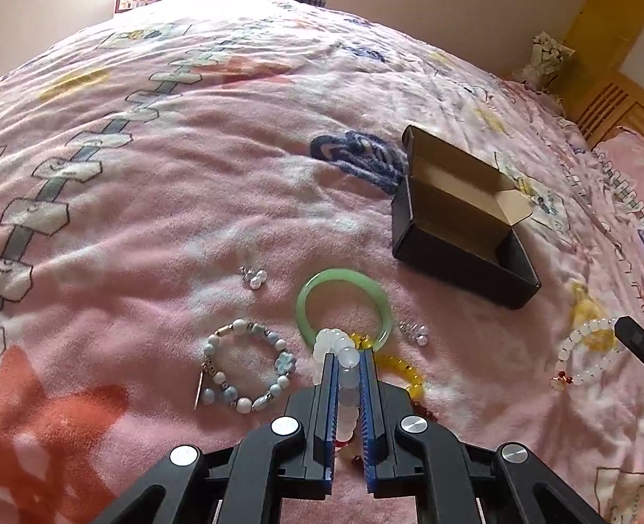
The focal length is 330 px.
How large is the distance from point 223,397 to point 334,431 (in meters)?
0.126

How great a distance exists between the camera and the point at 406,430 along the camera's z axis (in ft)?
0.232

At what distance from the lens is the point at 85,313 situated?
0.181 meters

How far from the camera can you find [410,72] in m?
0.726

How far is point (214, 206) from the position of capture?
26.9 centimetres

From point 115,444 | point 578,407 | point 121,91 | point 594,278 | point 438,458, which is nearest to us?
point 438,458

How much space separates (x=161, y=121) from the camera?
1.062 ft

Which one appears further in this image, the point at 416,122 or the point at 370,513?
the point at 416,122

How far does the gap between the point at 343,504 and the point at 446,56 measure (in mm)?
1472

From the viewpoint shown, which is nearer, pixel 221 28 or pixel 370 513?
pixel 370 513

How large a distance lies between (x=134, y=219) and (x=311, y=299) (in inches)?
6.44

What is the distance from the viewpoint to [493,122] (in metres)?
0.684

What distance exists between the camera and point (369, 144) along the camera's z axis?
39.5cm

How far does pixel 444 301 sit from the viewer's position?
0.271m

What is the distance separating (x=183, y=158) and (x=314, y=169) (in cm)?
13.7

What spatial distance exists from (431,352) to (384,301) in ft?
0.181

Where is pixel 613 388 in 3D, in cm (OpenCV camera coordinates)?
(36.9, 15.4, 26.1)

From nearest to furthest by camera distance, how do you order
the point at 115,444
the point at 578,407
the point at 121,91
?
the point at 115,444 → the point at 578,407 → the point at 121,91

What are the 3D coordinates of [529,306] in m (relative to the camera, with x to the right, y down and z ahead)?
(0.227, 0.045, 0.301)

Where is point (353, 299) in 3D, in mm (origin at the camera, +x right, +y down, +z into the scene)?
(24, 29, 250)

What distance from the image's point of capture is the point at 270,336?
20.8 centimetres

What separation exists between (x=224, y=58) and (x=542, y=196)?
0.629m

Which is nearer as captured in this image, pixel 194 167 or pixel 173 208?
pixel 173 208
